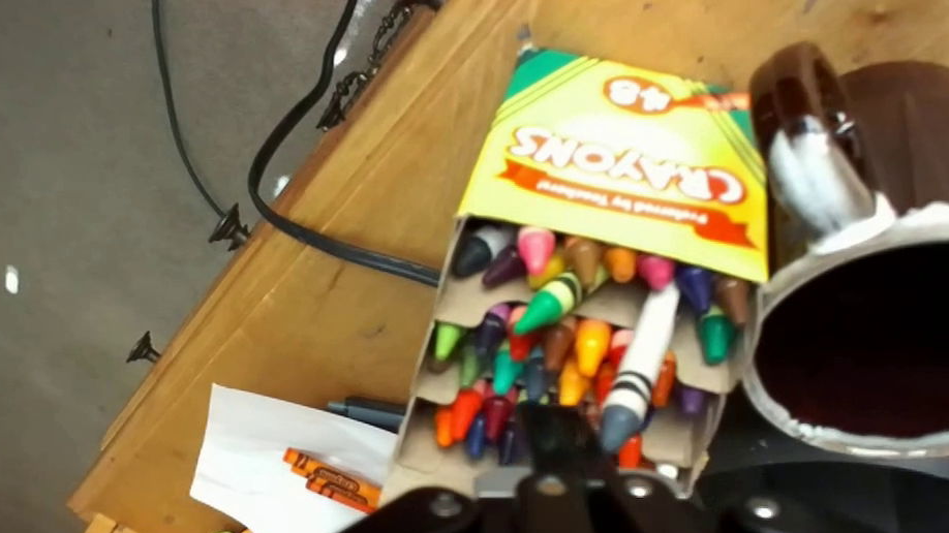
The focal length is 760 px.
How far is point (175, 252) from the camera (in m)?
1.539
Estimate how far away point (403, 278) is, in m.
0.324
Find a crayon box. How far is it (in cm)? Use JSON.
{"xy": [617, 158], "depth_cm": 19.7}
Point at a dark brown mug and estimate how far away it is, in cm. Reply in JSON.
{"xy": [907, 368], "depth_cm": 20.4}
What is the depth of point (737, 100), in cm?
22.2
